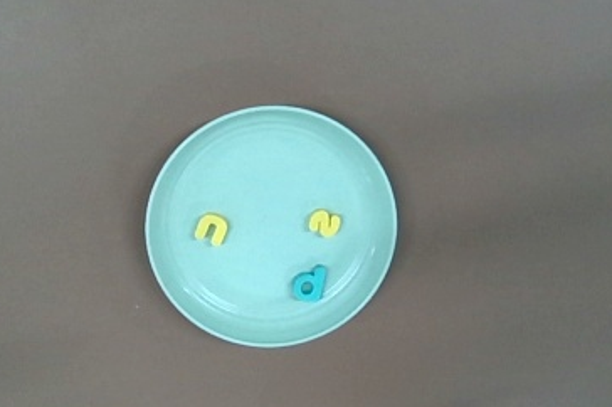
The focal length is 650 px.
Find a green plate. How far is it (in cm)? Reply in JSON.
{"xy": [288, 274], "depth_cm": 54.7}
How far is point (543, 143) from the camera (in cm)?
52.4
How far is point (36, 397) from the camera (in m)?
0.58
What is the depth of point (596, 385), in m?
0.60
